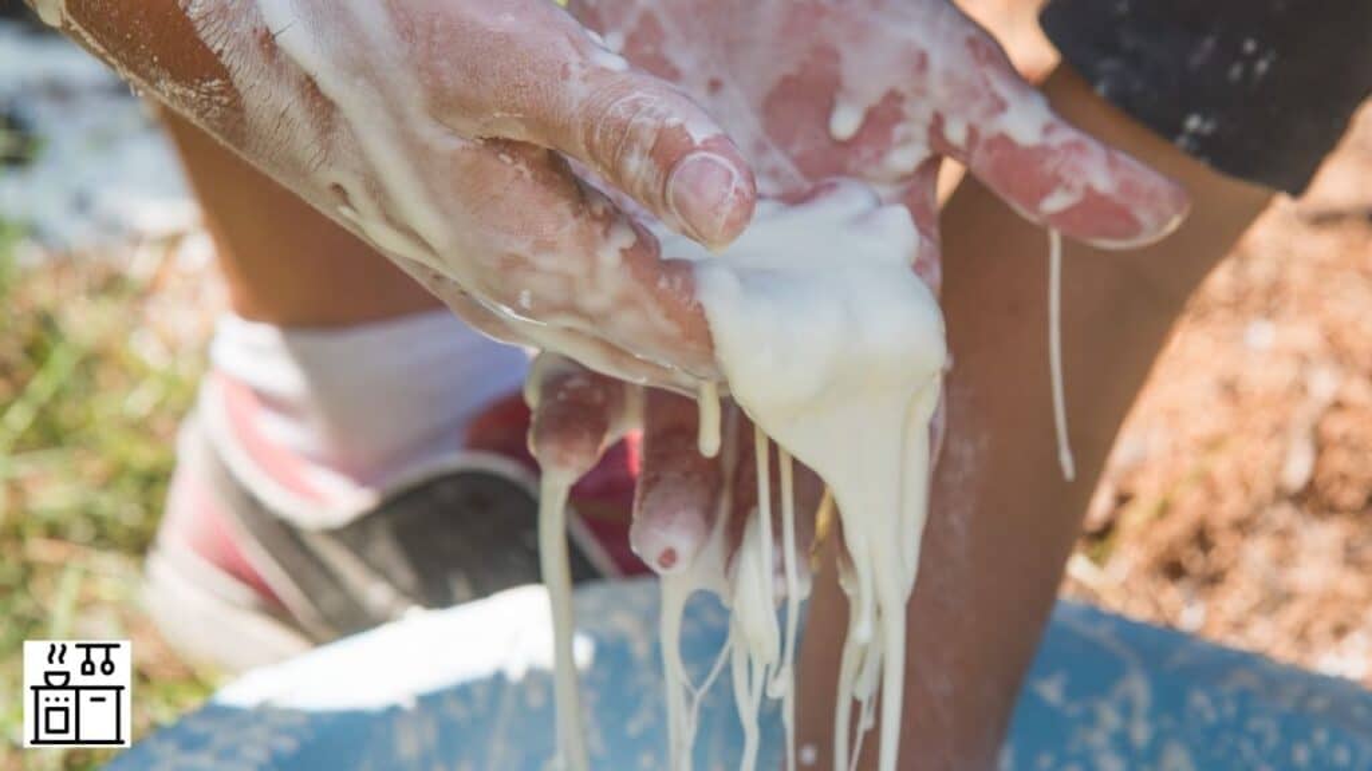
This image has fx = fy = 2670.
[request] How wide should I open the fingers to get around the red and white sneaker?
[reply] 0.100 m
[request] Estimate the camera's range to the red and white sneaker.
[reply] 0.994 m
